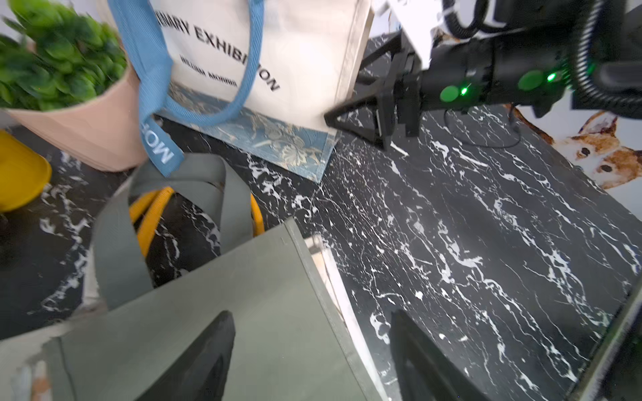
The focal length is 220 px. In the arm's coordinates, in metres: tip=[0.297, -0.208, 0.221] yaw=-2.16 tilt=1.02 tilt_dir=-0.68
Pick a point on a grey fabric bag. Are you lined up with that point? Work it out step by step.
Grey fabric bag: pixel (295, 358)
Where the gripper would land if lowered vertically: (292, 333)
Error right in the image ≈ 0.005 m
Error up in the image ≈ -0.020 m
Image right, in the arm's axes = (cos(yaw), sin(yaw)) = (cos(-2.16), sin(-2.16)) = (-0.556, -0.831)
Image up, in the arm's axes = (-sin(yaw), cos(yaw)) = (0.831, -0.556)
Move = error right × image right + error up × image up = 0.005 × (-0.556, -0.831) + (-0.020) × (0.831, -0.556) = (-0.019, 0.007) m
Target = tip + move = (0.297, -0.208) + (-0.019, 0.007) = (0.278, -0.201) m
Distance to move = √((-0.019)² + 0.007²) = 0.02025 m
Lined up (within 0.02 m)? 0.02025 ≥ 0.02, so no
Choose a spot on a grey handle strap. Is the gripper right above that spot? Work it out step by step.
Grey handle strap: pixel (123, 277)
Where the gripper would land if lowered vertically: (292, 333)
Error right in the image ≈ -0.169 m
Error up in the image ≈ 0.044 m
Image right, in the arm's axes = (cos(yaw), sin(yaw)) = (cos(-2.16), sin(-2.16)) = (-0.556, -0.831)
Image up, in the arm's axes = (-sin(yaw), cos(yaw)) = (0.831, -0.556)
Move = error right × image right + error up × image up = -0.169 × (-0.556, -0.831) + 0.044 × (0.831, -0.556) = (0.131, 0.116) m
Target = tip + move = (0.297, -0.208) + (0.131, 0.116) = (0.428, -0.092) m
Distance to move = √(0.131² + 0.116²) = 0.175 m
Lined up (within 0.02 m)? 0.175 ≥ 0.02, so no
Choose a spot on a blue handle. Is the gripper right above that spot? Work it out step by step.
Blue handle: pixel (141, 34)
Where the gripper would land if lowered vertically: (292, 333)
Error right in the image ≈ -0.178 m
Error up in the image ≈ 0.252 m
Image right, in the arm's axes = (cos(yaw), sin(yaw)) = (cos(-2.16), sin(-2.16)) = (-0.556, -0.831)
Image up, in the arm's axes = (-sin(yaw), cos(yaw)) = (0.831, -0.556)
Move = error right × image right + error up × image up = -0.178 × (-0.556, -0.831) + 0.252 × (0.831, -0.556) = (0.308, 0.008) m
Target = tip + move = (0.297, -0.208) + (0.308, 0.008) = (0.605, -0.200) m
Distance to move = √(0.308² + 0.008²) = 0.308 m
Lined up (within 0.02 m)? 0.308 ≥ 0.02, so no
